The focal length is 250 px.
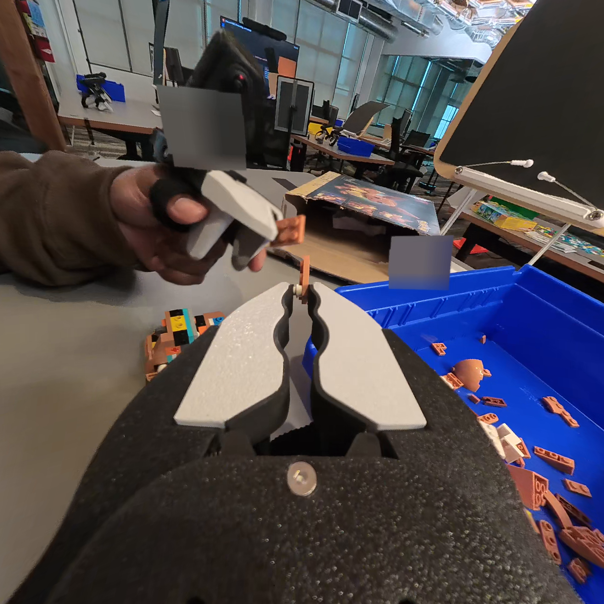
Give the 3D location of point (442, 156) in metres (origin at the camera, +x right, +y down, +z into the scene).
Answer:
(0.257, -0.266, 0.463)

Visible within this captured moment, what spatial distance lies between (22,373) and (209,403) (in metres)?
0.231

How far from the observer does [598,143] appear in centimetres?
32.2

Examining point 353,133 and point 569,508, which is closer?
point 569,508

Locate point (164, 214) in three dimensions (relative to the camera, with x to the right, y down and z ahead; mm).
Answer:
(-95, -60, 174)

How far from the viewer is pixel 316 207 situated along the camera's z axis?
0.618 m

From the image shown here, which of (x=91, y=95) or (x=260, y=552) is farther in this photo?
(x=91, y=95)

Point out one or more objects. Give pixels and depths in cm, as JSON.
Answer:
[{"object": "small build", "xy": [176, 333], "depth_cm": 18.5}, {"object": "bin", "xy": [555, 330], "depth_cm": 28.4}, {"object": "terracotta-brown plate", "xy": [304, 276], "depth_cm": 13.8}]

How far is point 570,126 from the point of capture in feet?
1.120

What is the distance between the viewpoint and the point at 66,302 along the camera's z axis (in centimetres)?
25.6

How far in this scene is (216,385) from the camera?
2.85 inches

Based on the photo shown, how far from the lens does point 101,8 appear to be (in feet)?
14.502

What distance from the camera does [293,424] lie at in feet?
0.674

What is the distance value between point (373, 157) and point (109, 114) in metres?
2.081

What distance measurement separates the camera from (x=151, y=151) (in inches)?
61.75

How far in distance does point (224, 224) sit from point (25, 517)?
0.196 meters

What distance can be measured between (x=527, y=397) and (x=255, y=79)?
0.402 m

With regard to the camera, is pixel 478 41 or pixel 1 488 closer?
pixel 1 488
